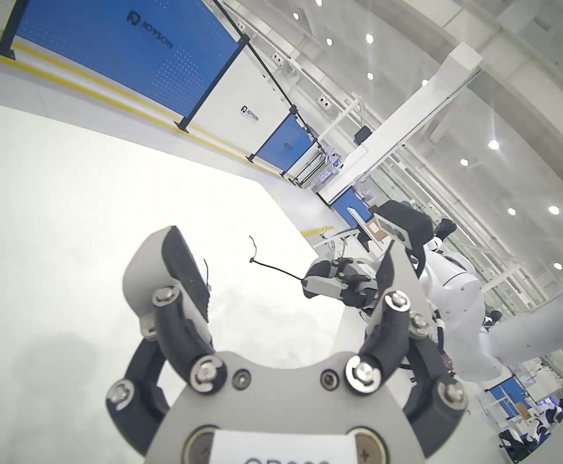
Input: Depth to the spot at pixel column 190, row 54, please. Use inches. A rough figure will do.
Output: 76 inches
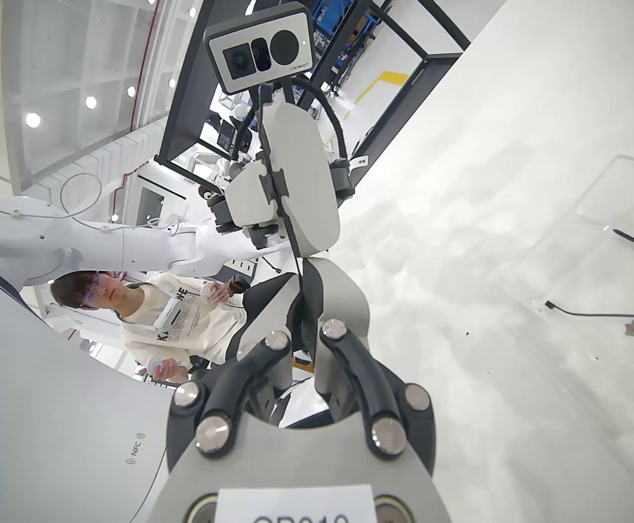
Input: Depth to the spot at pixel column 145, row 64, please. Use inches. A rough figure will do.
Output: 126 inches
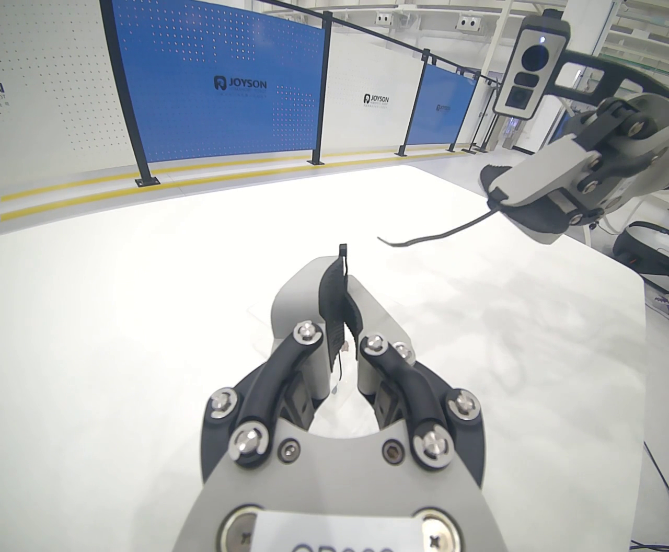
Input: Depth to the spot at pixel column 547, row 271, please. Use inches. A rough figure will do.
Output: 14 inches
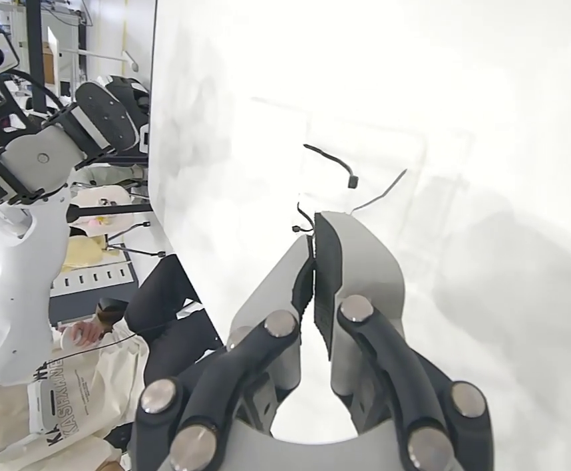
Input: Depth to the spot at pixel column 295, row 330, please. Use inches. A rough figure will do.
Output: 3 inches
